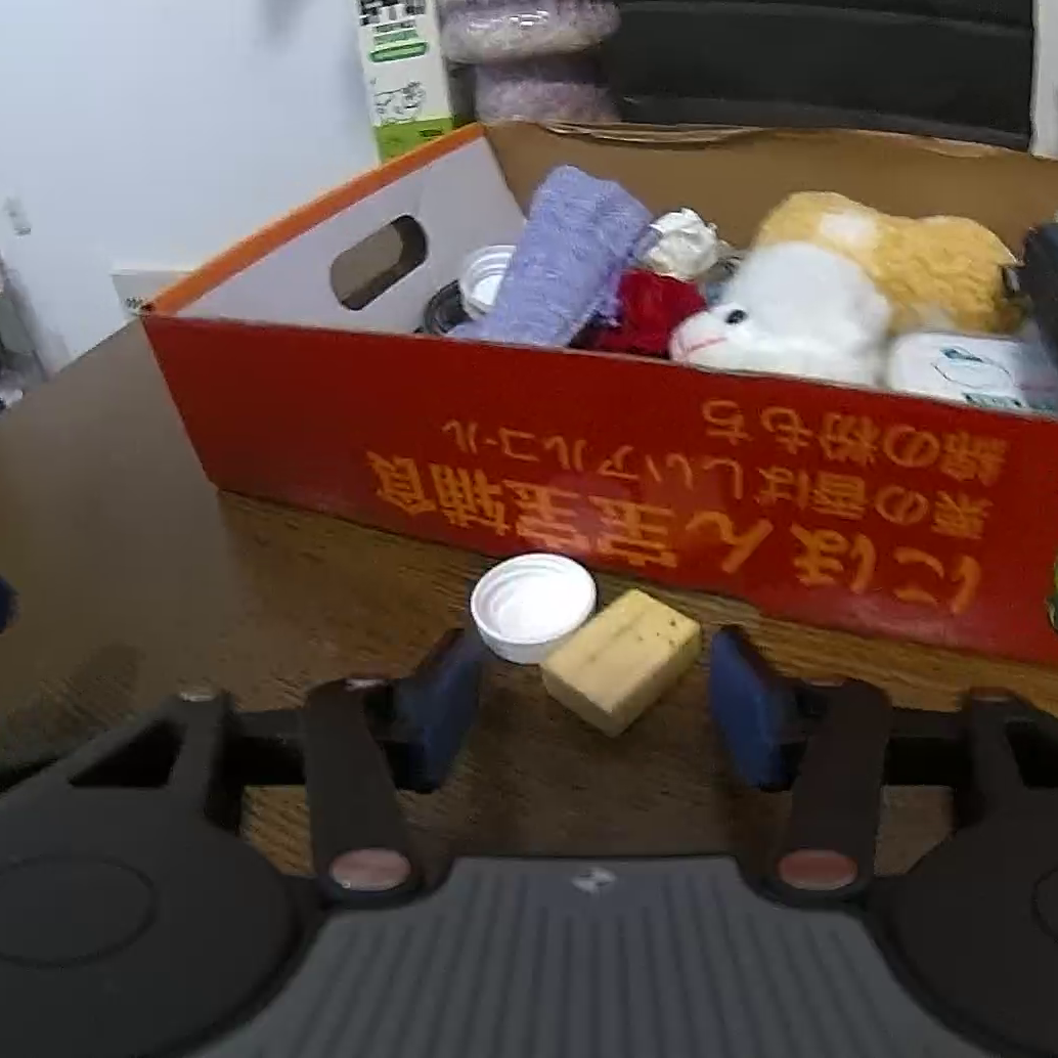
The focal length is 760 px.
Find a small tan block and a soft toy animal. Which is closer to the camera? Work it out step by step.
Small tan block: at (620, 657), depth ≈ 16.2 cm
Soft toy animal: at (841, 300), depth ≈ 21.5 cm
Depths: 16.2 < 21.5
Answer: small tan block
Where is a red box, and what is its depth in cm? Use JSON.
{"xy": [698, 466], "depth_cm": 15.6}
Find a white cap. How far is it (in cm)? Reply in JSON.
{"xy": [534, 605], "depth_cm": 18.0}
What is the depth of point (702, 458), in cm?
15.5
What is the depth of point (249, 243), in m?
0.242
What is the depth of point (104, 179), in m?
0.942
